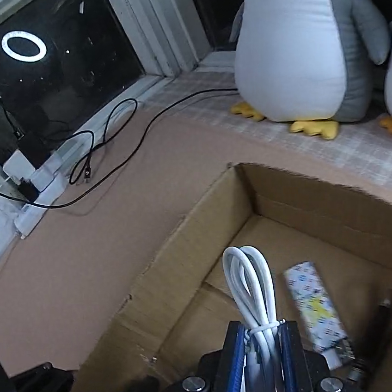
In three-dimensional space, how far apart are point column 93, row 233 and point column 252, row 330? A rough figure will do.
around 299 millimeters
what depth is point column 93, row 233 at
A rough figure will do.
around 357 millimeters
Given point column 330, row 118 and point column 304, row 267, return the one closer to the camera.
point column 304, row 267
